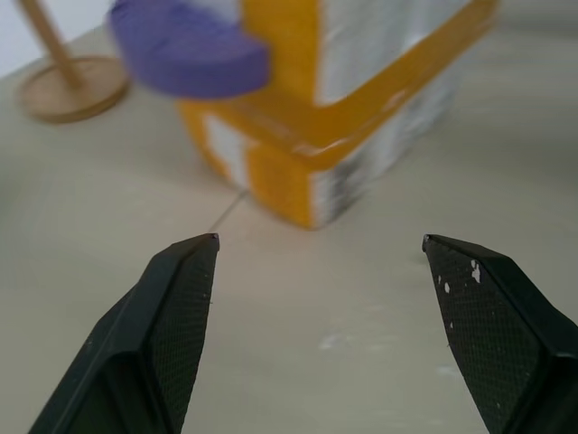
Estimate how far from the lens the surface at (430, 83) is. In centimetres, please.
27.5 cm
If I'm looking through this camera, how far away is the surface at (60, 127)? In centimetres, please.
38.7 cm
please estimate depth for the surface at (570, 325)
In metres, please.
0.061 m
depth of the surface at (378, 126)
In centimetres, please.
25.3 cm
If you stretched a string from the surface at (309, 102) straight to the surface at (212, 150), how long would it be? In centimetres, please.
13.3 cm
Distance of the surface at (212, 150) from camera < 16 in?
yes
